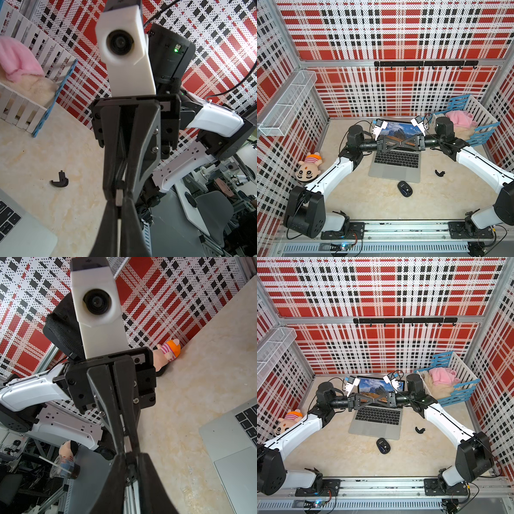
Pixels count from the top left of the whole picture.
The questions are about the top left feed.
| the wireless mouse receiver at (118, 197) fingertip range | 0.4 in |
